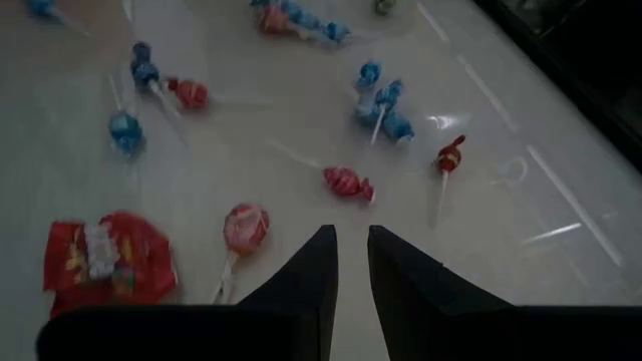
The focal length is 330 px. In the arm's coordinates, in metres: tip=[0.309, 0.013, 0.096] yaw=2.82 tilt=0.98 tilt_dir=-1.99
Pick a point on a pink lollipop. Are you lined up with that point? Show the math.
Pink lollipop: pixel (243, 228)
Where the gripper would land if it went straight down: (316, 313)
Gap right in the image ≈ -0.048 m
Gap up in the image ≈ 0.042 m
Image right, in the arm's axes = (cos(yaw), sin(yaw)) = (cos(2.82), sin(2.82)) = (-0.949, 0.316)
Image up, in the arm's axes = (-sin(yaw), cos(yaw)) = (-0.316, -0.949)
Move = gap right × image right + gap up × image up = -0.048 × (-0.949, 0.316) + 0.042 × (-0.316, -0.949) = (0.032, -0.055) m
Target = tip + move = (0.309, 0.013) + (0.032, -0.055) = (0.341, -0.042) m
Distance to move = √(0.032² + (-0.055)²) = 0.064 m
Lined up (within 0.02 m)? 0.064 ≥ 0.02, so no
